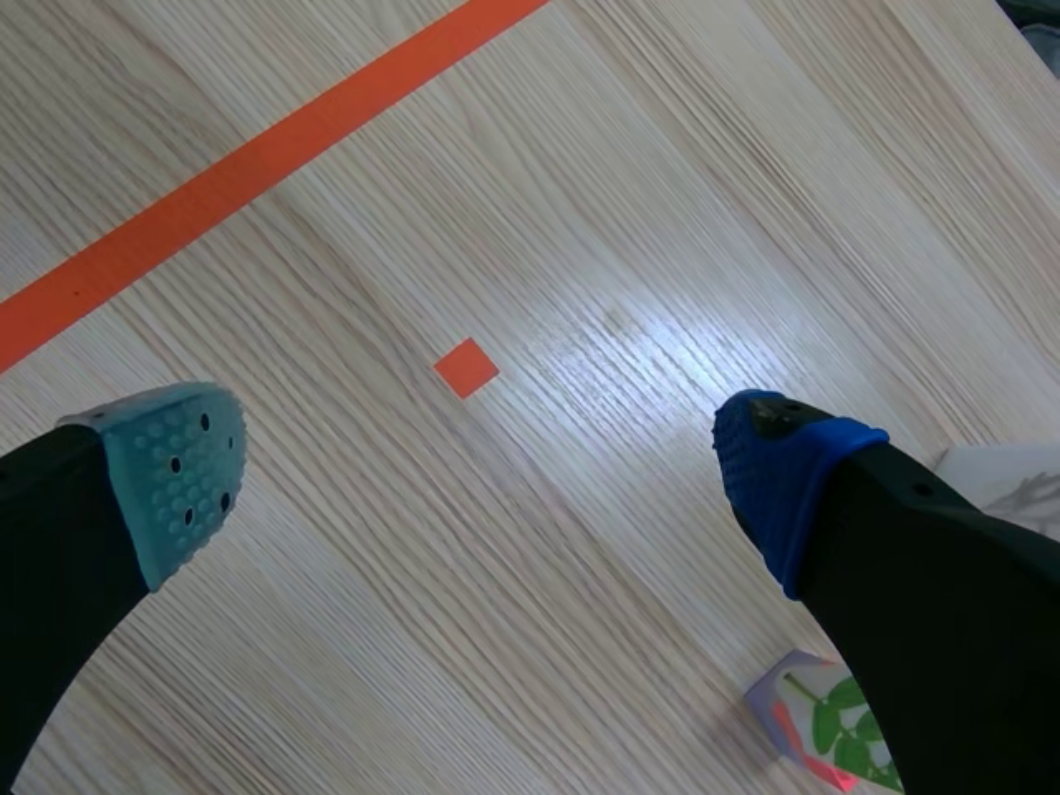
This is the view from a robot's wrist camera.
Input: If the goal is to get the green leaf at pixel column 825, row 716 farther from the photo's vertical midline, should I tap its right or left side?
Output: Left.
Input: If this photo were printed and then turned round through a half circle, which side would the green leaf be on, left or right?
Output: Left.
